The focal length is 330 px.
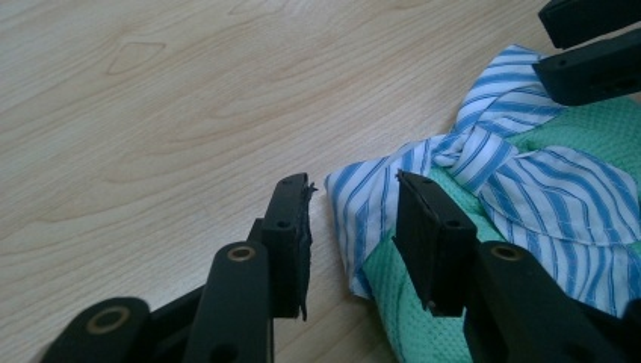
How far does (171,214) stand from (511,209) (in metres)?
0.14

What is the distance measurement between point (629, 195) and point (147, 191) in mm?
198

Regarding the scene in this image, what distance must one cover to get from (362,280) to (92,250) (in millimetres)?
110

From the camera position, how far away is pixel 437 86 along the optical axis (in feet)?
0.55

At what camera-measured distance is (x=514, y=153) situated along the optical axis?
0.13 m

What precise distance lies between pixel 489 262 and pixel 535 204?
0.242 ft

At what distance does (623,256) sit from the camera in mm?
129

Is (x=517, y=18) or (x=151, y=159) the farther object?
(x=517, y=18)

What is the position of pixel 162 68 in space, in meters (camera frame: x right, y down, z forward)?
(-0.079, -0.056, 0.162)

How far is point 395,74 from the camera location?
16.8 cm

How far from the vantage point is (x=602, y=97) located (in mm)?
130

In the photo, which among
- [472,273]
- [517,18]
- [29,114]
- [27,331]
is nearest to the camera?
[472,273]

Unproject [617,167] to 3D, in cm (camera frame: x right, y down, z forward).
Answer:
(12.7, -0.6, 13.9)

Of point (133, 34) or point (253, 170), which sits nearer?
point (253, 170)

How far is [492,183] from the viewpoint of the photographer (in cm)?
12.9

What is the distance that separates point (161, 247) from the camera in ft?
0.45

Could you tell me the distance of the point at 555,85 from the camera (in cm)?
13.4

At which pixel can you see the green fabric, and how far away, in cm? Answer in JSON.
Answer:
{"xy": [603, 126], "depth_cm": 14.4}
